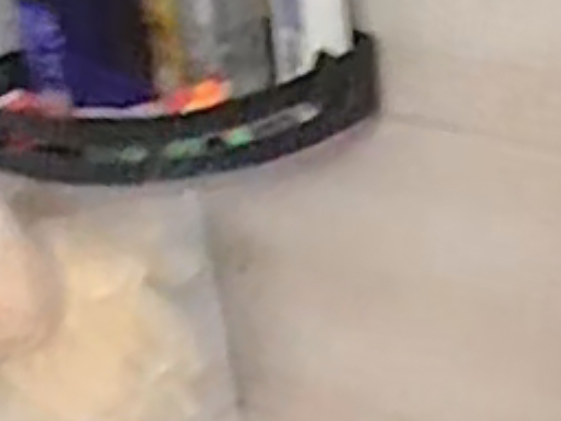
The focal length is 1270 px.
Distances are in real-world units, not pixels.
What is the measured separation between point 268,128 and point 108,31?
0.441 feet

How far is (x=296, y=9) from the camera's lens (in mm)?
804

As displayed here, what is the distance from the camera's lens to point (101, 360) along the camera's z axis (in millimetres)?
890

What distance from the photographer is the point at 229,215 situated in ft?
3.316

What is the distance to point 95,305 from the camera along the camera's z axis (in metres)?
0.870

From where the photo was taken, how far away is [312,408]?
3.549 ft

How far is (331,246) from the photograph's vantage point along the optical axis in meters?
0.961

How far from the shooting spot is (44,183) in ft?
2.870

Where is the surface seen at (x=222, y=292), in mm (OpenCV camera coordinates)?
(-48, 69, 1058)

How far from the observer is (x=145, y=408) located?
867 mm

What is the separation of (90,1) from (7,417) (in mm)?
304

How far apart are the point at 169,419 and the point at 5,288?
147mm

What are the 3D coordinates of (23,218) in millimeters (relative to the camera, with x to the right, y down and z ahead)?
(-171, 6, 859)

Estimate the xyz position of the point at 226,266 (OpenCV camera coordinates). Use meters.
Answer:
(-0.044, 0.046, 1.043)

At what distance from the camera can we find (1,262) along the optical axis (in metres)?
0.835

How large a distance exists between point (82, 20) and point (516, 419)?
415 millimetres
